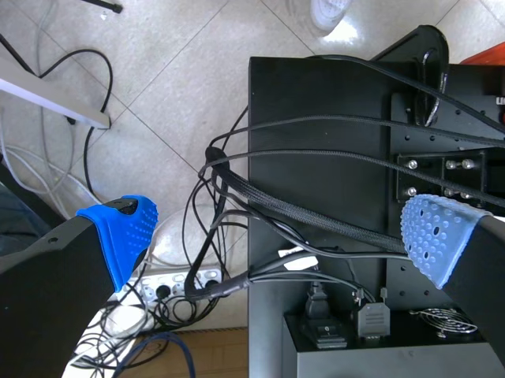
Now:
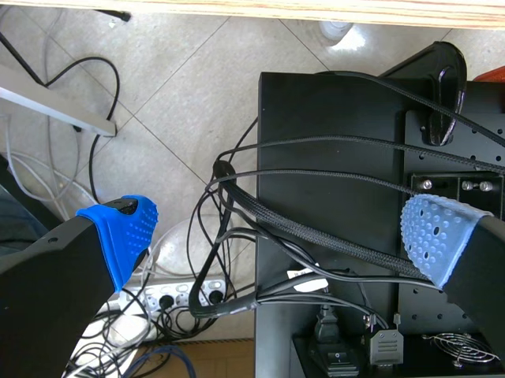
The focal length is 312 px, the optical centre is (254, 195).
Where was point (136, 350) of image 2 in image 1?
[134, 340]
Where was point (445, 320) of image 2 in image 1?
[431, 296]
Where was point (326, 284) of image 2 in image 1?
[316, 262]
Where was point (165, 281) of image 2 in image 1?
[161, 271]
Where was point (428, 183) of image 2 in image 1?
[414, 163]
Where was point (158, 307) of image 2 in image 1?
[155, 297]
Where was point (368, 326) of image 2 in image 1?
[356, 301]
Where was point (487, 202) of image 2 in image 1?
[469, 178]
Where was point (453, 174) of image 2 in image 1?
[437, 154]
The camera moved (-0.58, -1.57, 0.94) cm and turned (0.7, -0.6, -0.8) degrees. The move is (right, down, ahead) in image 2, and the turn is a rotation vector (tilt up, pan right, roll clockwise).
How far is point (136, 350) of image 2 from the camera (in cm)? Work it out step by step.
Match in image 1: (134, 340)
Lens distortion: small
Without the rotation = (134, 340) rotated by (-0.7, 0.6, 0.8) degrees = (135, 342)
Parallax in y = 342 - 350 = -8 px, too small to triangulate
Estimated depth ≈ 80.8 cm
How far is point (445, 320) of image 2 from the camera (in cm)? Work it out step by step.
Match in image 1: (431, 296)
Lens distortion: small
Without the rotation = (431, 296) rotated by (-0.7, 0.6, 0.8) degrees = (435, 303)
Parallax in y = 303 - 320 = -17 px
Pixels from centre = 303 - 195 = 108 px
Depth = (focal length · move down - pixels from centre · move ahead) / parallax = (312 · (-1.57) - 108 · 0.94) / (-17) = (-489.84 - 101.52) / (-17) = -591.36 / (-17) = 34.8 cm
